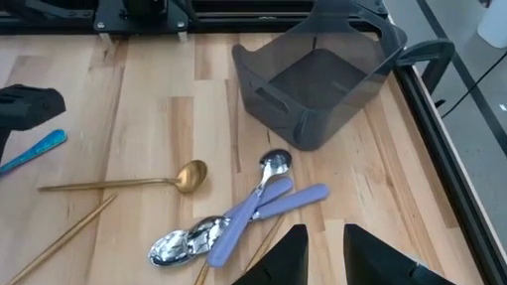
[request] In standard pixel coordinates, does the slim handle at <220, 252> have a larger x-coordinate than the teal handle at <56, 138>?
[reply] yes
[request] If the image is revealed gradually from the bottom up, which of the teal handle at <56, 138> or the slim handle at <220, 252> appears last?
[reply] the teal handle
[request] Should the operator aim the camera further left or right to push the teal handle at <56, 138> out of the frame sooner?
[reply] right
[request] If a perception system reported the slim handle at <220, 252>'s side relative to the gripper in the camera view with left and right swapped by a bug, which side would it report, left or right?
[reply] right
